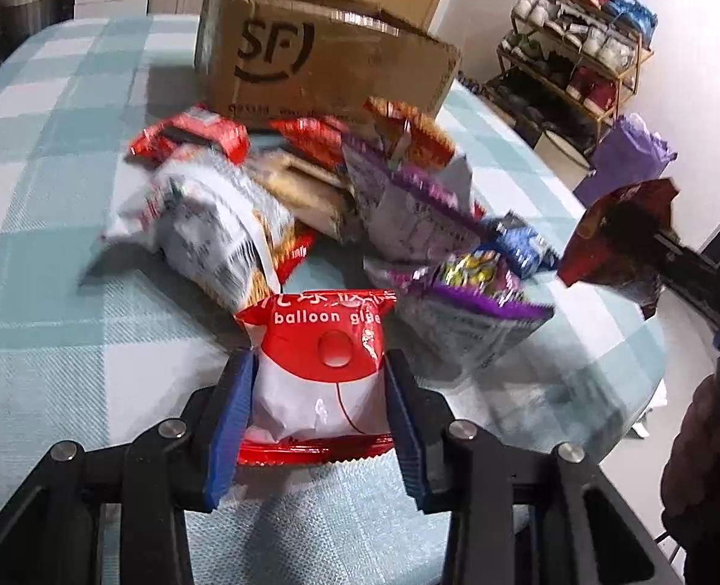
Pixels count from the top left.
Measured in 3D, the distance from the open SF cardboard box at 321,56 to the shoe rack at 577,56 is 180.4 centimetres.
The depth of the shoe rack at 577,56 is 131.9 centimetres.
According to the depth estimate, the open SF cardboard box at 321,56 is 25.2 centimetres from the camera.
